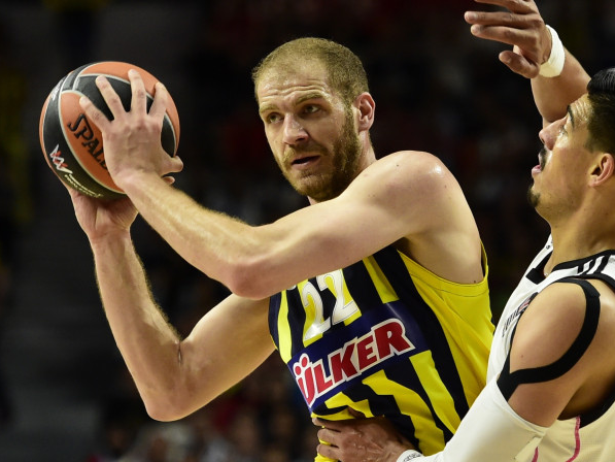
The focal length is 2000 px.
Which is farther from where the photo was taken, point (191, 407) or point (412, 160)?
point (191, 407)

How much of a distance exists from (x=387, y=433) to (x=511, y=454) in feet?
3.99

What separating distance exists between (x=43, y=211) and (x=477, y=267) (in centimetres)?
1844

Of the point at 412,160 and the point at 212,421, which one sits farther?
the point at 212,421

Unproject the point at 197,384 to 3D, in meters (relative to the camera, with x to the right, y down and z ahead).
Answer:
(-0.44, 0.61, 7.96)

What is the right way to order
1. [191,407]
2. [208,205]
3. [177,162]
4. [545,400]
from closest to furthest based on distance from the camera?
[545,400] < [177,162] < [191,407] < [208,205]

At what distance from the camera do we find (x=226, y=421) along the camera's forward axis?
17.9 meters

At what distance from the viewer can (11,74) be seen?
24.9 m

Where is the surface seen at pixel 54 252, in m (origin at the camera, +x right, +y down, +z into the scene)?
(-3.08, 0.26, 24.37)

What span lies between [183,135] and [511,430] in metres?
20.2

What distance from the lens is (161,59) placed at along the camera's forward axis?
28231 mm

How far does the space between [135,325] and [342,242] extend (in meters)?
1.77

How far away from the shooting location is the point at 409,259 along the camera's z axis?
22.7ft

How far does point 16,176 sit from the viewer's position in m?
24.0

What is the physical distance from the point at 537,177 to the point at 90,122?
1.57m

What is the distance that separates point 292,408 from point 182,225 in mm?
11476

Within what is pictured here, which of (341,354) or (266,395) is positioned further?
(266,395)

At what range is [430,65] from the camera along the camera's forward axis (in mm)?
24601

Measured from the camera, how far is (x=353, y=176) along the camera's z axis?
7525 mm

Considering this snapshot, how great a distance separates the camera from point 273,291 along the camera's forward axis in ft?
20.2

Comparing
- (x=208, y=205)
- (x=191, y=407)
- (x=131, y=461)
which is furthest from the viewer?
(x=208, y=205)

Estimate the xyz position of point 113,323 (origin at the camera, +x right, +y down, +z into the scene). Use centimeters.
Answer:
(-76, 36, 785)

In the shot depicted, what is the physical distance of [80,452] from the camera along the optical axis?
19.8m
